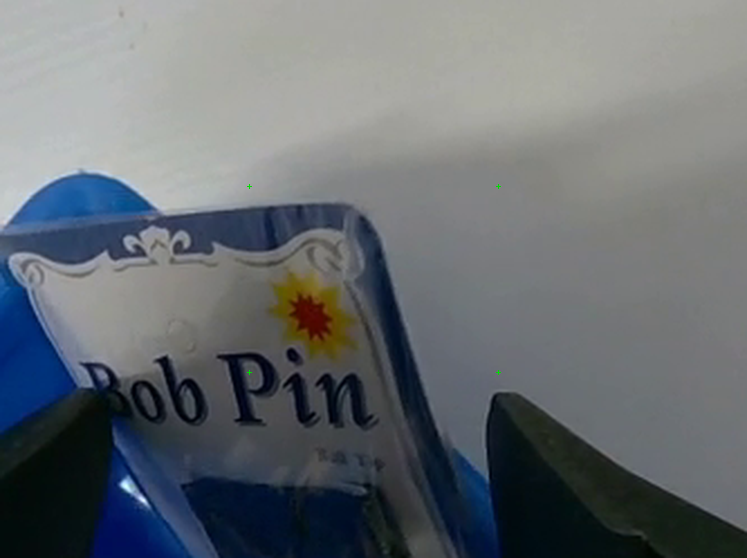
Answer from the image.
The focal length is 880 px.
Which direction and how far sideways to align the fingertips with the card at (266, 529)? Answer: Should be 4 millimetres to the left.
